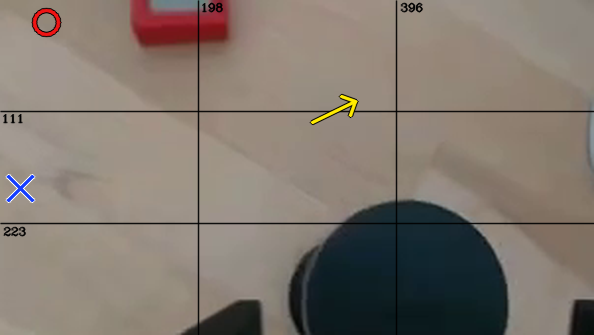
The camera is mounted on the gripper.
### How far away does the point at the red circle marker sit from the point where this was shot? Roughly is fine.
25 centimeters

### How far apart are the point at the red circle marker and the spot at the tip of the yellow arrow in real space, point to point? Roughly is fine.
12 centimeters

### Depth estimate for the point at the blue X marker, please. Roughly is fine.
24 centimeters

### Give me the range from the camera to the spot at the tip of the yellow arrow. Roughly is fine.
25 centimeters

